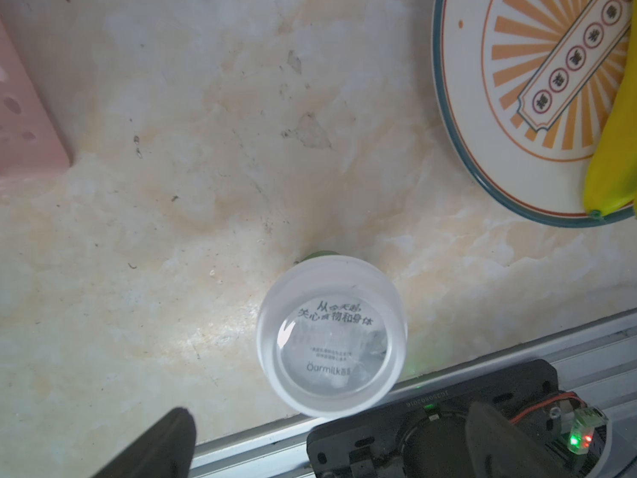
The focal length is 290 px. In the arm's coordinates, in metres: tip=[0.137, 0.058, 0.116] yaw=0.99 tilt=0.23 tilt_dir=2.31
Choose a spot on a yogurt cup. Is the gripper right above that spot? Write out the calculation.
Yogurt cup: pixel (328, 344)
Spot straight below the gripper: (331, 352)
Error right in the image ~ -0.001 m
Error up in the image ~ 0.004 m
Image right, in the arm's axes = (cos(yaw), sin(yaw)) = (cos(0.99), sin(0.99)) = (0.549, 0.836)
Image up, in the arm's axes = (-sin(yaw), cos(yaw)) = (-0.836, 0.549)
Move = error right * image right + error up * image up = -0.001 * (0.549, 0.836) + 0.004 * (-0.836, 0.549) = (-0.004, 0.001) m
New position = tip + move = (0.137, 0.058) + (-0.004, 0.001) = (0.133, 0.059) m
Distance to move = sqrt((-0.004)**2 + 0.001**2) = 0.004 m
Lined up (within 0.02 m)? 0.004 < 0.02, so yes
